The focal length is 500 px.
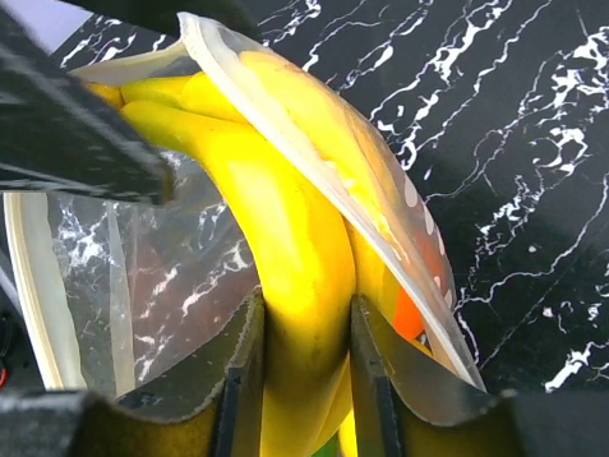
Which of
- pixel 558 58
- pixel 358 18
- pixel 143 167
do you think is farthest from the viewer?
pixel 358 18

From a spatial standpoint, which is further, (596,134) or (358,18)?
(358,18)

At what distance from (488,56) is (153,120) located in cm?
38.4

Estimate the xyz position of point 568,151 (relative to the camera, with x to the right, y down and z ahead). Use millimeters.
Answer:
(210, -61, 392)

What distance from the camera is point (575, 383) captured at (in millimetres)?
331

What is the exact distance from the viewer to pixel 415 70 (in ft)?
1.505

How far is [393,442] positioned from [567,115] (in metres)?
0.416

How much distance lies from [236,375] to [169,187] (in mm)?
54

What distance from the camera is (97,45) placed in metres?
0.591

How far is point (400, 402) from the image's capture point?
7.3 cm

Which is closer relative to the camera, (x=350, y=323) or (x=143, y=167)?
(x=143, y=167)

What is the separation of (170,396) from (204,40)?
0.094m

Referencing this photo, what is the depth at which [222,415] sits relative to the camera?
73 mm

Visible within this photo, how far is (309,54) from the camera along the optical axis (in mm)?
499

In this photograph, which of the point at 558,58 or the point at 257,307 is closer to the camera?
the point at 257,307

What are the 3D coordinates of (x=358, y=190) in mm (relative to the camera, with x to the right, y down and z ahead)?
(14, -10, 131)

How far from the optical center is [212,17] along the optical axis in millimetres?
164

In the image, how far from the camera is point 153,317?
437 millimetres

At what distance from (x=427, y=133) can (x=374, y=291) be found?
1.048 feet

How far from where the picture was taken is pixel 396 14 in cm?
48.9

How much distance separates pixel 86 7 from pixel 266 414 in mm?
147

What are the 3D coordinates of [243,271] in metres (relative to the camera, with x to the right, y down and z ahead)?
(-0.053, 0.037, 0.431)

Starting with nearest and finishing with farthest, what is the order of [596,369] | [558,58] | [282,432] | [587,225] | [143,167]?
[143,167], [282,432], [596,369], [587,225], [558,58]
